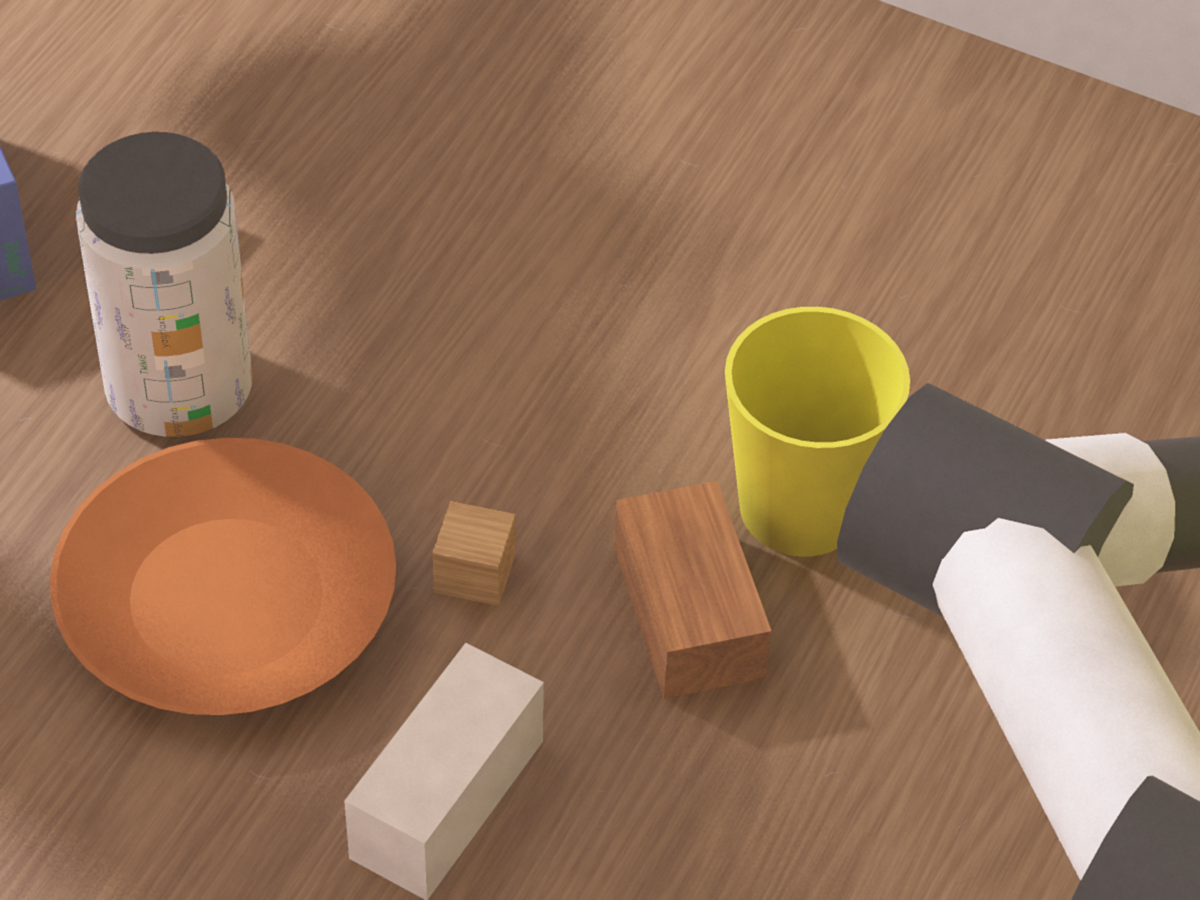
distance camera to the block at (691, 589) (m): 1.36
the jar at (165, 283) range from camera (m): 1.37
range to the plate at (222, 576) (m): 1.40
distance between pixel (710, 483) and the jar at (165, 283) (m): 0.27
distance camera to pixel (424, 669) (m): 1.38
